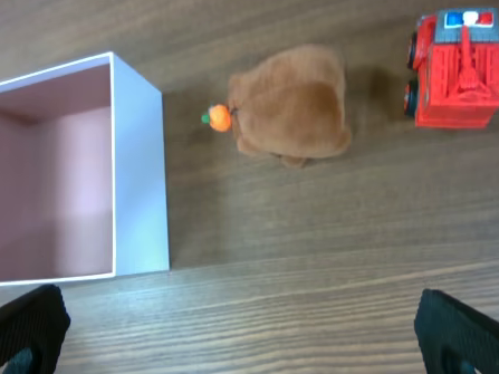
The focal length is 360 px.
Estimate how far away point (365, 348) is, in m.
0.297
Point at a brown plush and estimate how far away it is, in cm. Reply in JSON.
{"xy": [286, 95], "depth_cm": 26.5}
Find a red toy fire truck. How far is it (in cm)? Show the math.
Location: (452, 95)
Opposite edges: (453, 9), (453, 127)
Span in the image = 127 − 9 = 118 px
Real span ≈ 8.7 cm
Distance = focal length × real span ÷ span in the image = 360 × 8.7 ÷ 118 = 26.5 cm
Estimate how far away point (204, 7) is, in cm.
40.9
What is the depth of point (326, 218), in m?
0.326
